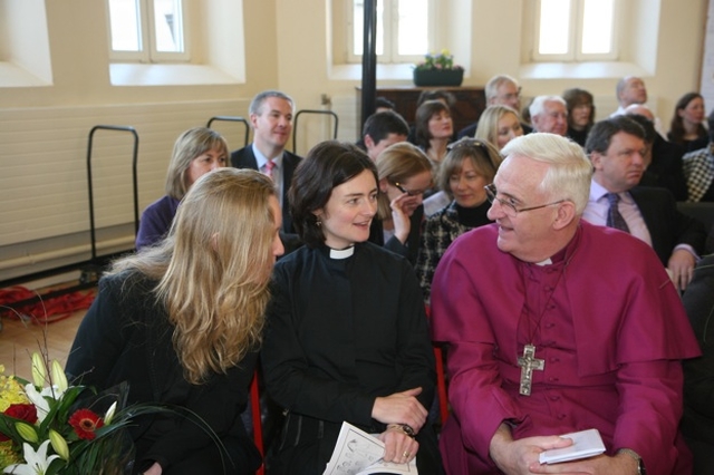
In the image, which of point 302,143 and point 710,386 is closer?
point 710,386

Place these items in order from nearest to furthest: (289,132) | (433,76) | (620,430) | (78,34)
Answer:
(620,430) < (289,132) < (78,34) < (433,76)

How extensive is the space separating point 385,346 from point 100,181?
15.0 feet

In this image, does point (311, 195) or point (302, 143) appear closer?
point (311, 195)

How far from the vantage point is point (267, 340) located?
2482mm

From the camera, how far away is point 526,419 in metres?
2.40

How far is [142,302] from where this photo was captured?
90.6 inches

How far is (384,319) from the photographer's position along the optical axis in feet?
8.39

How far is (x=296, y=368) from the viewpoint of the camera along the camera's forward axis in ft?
8.11

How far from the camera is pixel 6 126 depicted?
5574mm

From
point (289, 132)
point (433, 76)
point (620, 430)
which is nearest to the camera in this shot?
point (620, 430)

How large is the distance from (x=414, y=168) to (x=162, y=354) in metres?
1.96

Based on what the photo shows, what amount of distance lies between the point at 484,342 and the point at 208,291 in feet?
3.10

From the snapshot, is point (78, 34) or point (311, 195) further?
point (78, 34)

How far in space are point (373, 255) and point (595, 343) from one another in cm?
81

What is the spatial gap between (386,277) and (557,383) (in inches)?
26.6

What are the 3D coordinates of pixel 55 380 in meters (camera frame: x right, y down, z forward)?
(-0.66, 0.31, 1.62)

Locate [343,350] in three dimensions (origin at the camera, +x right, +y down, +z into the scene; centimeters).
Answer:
(-5, 38, 252)

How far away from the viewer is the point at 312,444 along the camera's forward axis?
2.48 meters

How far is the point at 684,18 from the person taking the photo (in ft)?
31.0

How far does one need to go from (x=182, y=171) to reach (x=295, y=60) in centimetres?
488

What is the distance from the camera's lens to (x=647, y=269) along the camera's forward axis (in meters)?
2.47

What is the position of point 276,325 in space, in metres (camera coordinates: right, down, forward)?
(-0.27, 0.29, 2.49)
